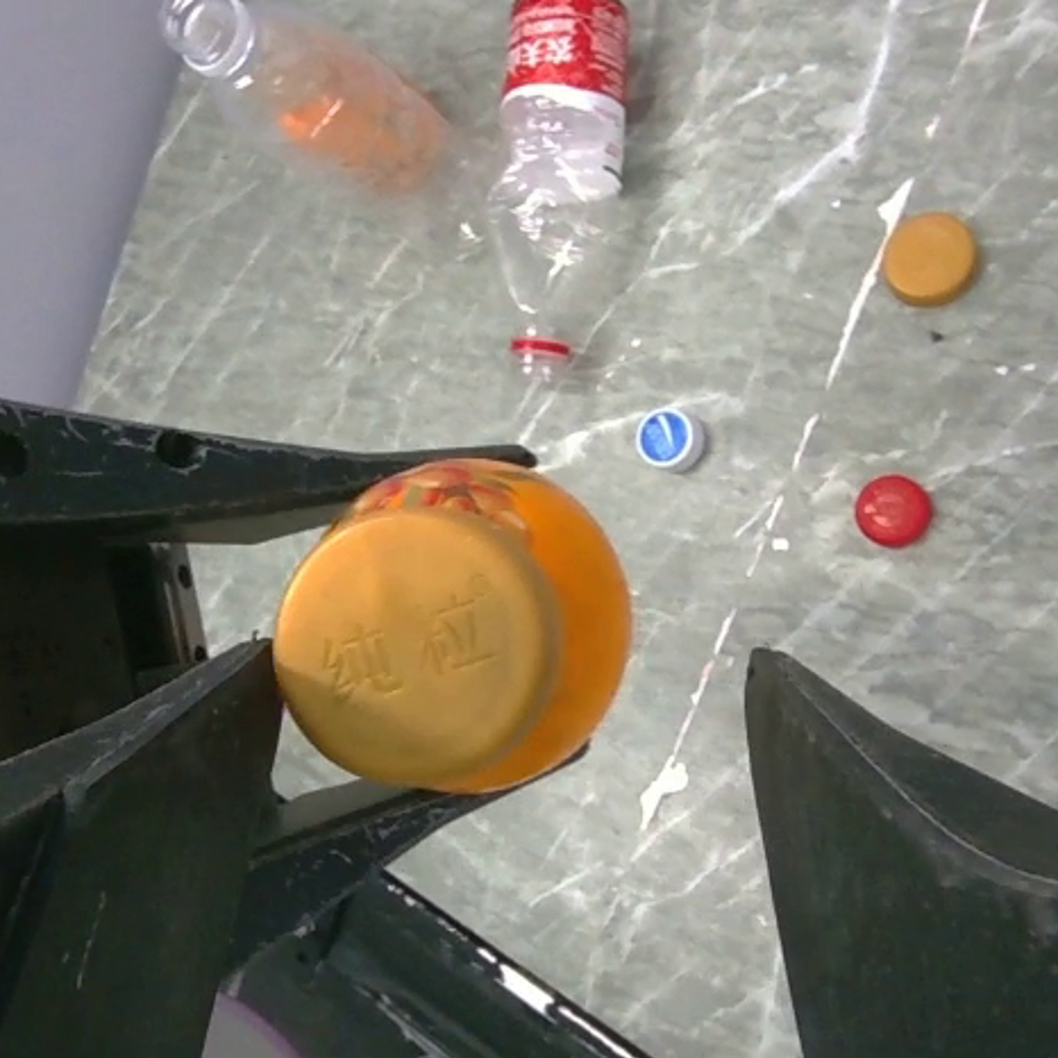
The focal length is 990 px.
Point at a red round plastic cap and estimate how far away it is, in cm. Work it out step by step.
Position in the image: (893, 500)
Opposite edges: (867, 485), (919, 536)
Span in the image = sqrt((919 - 867)**2 + (536 - 485)**2) = 73 px
Actual span ~ 3.1 cm
Depth = focal length * actual span / span in the image = 990 * 3.1 / 73 = 42.0 cm
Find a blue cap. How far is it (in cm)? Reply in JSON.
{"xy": [673, 430], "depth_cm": 47.8}
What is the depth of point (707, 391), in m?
0.486
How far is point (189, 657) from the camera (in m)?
0.226
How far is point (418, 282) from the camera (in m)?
0.571
